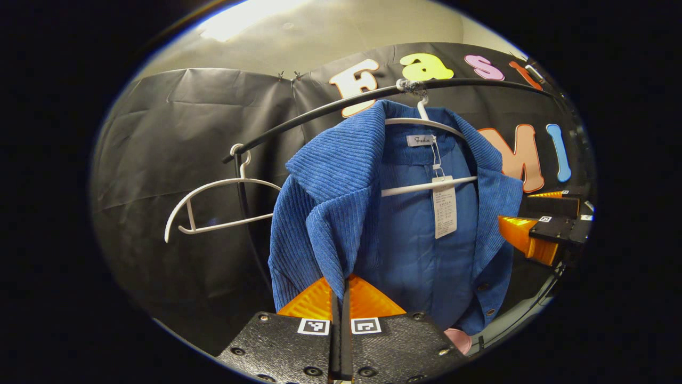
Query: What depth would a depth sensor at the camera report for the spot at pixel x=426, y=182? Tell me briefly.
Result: 18.3 cm from the camera.
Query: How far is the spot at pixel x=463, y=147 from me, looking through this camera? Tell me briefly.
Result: Roughly 19.4 cm.
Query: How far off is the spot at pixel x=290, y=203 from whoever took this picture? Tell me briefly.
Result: About 11.7 cm.
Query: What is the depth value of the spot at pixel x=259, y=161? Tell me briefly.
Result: About 55.1 cm.
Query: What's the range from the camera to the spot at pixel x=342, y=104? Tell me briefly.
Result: 22.1 cm or so.
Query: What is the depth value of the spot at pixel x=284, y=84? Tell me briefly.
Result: The spot at pixel x=284, y=84 sits about 75.5 cm away.
